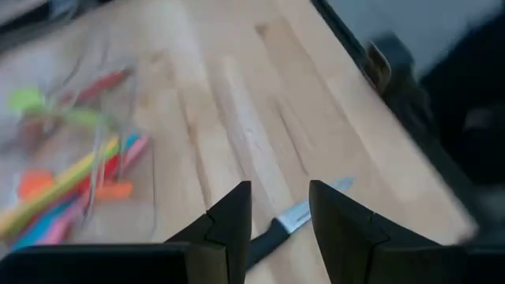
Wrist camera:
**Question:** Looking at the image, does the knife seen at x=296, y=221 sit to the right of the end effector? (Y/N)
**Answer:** Y

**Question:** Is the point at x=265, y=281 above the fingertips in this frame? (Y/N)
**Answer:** N

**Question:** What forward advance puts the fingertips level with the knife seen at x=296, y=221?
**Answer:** 11.5 cm

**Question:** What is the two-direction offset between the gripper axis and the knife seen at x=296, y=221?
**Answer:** right by 3.1 cm / down by 10.2 cm

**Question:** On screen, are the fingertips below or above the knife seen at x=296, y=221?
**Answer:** above

